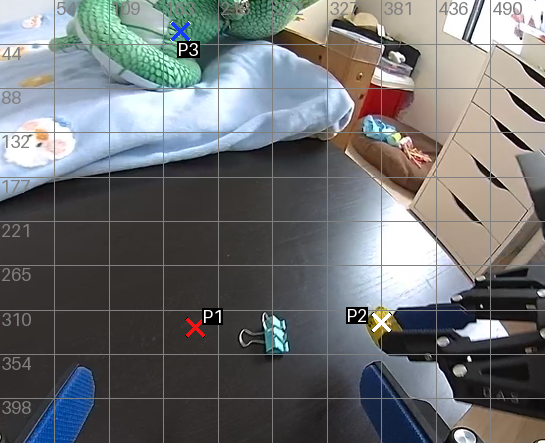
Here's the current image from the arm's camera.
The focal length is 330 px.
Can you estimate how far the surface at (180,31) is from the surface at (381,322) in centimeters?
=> 43.3 centimetres
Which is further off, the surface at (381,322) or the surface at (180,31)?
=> the surface at (180,31)
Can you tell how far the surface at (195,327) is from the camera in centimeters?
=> 22.2 centimetres
